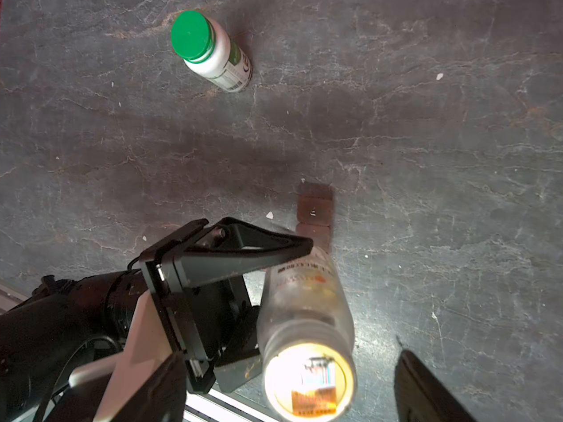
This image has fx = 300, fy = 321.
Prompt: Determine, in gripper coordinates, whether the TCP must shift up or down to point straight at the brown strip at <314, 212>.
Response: down

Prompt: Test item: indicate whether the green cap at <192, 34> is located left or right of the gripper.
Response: left

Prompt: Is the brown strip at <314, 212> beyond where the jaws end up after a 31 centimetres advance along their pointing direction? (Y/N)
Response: N

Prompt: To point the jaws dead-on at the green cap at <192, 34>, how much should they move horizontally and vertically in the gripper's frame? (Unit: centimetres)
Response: left: 8.3; up: 9.2

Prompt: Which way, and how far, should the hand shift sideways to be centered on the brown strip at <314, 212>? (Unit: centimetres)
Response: right: 3.6

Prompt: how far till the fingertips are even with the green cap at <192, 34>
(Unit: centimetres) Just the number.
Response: 25.0

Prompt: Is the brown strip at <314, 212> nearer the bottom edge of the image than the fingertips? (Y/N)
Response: N

